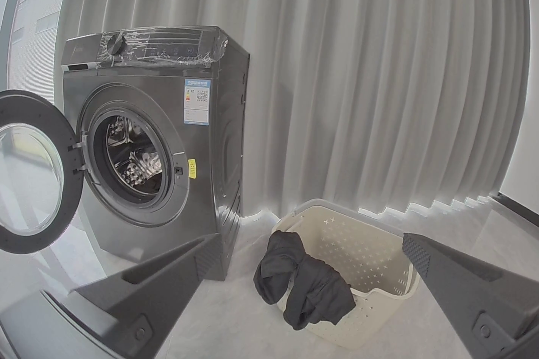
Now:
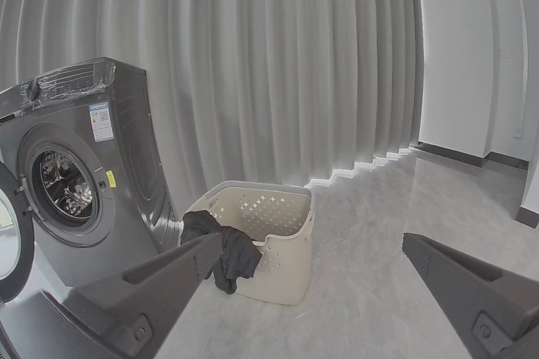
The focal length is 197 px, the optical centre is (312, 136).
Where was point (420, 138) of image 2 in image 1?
[501, 189]
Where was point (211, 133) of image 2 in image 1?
[301, 136]
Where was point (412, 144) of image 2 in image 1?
[491, 193]
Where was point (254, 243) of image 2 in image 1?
[352, 290]
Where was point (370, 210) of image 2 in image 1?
hidden
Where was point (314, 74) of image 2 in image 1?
[421, 97]
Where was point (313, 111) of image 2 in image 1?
[411, 137]
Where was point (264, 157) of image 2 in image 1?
[348, 175]
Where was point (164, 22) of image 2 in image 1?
[278, 8]
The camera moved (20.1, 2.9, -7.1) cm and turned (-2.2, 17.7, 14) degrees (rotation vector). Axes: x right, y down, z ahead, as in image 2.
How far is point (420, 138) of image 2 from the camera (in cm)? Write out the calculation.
Same point in image 1: (501, 189)
Lens distortion: too large to triangulate
Estimated depth ≈ 207.0 cm
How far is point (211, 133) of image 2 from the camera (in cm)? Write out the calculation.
Same point in image 1: (301, 136)
Lens distortion: too large to triangulate
Estimated depth ≈ 100.5 cm
